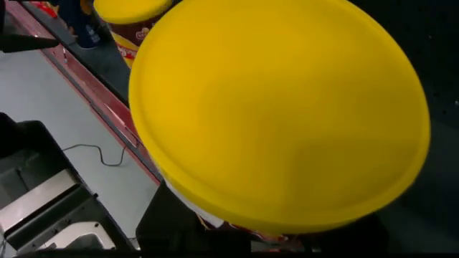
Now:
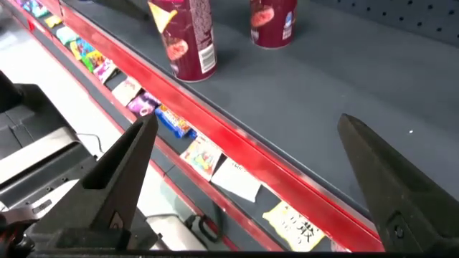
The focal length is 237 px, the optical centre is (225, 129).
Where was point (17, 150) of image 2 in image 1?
[23, 194]
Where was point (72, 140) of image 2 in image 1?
[74, 182]
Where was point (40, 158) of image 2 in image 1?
[45, 201]
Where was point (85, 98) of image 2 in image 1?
[86, 109]
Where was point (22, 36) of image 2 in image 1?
hidden
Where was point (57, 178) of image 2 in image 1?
[61, 219]
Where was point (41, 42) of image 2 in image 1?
[42, 52]
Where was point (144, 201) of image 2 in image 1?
hidden
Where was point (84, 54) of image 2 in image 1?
hidden
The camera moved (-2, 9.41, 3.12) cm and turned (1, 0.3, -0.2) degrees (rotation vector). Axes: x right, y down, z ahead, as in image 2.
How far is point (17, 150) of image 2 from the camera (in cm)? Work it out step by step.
In image 1: (23, 194)
Lens distortion: small
Corrected for the turn = (23, 194) rotated by (-1, -0.3, 0.2) degrees = (20, 198)
Disparity in y = 198 - 150 = 48 px
Pixels from centre = 198 - 129 = 69 px
Depth = (focal length × move down - pixels from centre × move ahead) / disparity = (237 × 9.41 - 69 × 3.12) / 48 = (2230.17 - 215.28) / 48 = 2014.89 / 48 = 42.0 cm
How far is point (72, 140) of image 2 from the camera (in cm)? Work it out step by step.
In image 1: (74, 182)
Lens distortion: small
Corrected for the turn = (74, 182) rotated by (-1, -0.3, 0.2) degrees = (71, 186)
Disparity in y = 186 - 140 = 46 px
Pixels from centre = 186 - 129 = 57 px
Depth = (focal length × move down - pixels from centre × move ahead) / disparity = (237 × 9.41 - 57 × 3.12) / 46 = (2230.17 - 177.84) / 46 = 2052.33 / 46 = 44.6 cm
